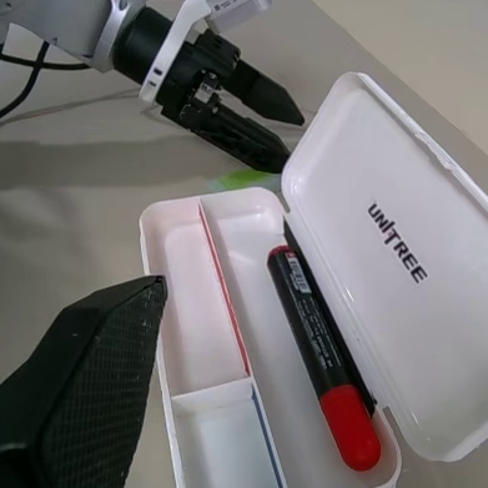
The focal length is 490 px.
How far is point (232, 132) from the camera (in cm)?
32.9
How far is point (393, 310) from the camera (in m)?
0.22
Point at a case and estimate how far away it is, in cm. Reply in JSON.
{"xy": [278, 363], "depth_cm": 23.2}
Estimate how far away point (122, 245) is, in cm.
29.1
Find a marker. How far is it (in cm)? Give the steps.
Location: (320, 356)
Endpoints: (306, 365), (341, 351)
Apparent size = √((341 - 306)² + (365 - 351)²) = 38 px
Actual size ≈ 1.7 cm
Depth = focal length × actual size / apparent size = 490 × 1.7 / 38 = 21.9 cm
